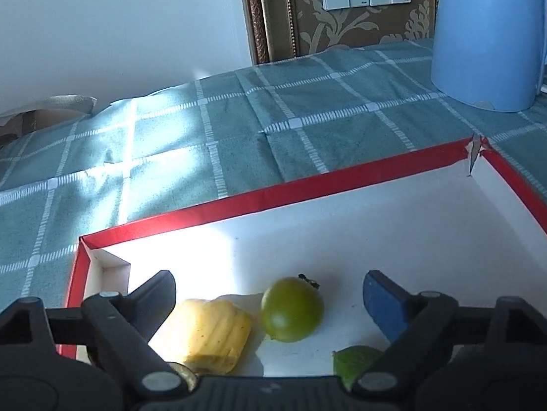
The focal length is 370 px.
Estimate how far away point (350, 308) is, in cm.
20.8
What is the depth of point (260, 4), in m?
0.518
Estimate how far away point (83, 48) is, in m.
0.518
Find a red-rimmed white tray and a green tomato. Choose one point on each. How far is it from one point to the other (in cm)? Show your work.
Red-rimmed white tray: at (544, 213), depth ≈ 20.0 cm
Green tomato: at (293, 309), depth ≈ 18.2 cm
Difference across the image ≈ 18.1 cm
Depth difference = 20.0 - 18.2 = 1.8 cm
Distance = √(difference across the image² + depth difference²) = √(18.1² + 1.8²) = 18.2 cm
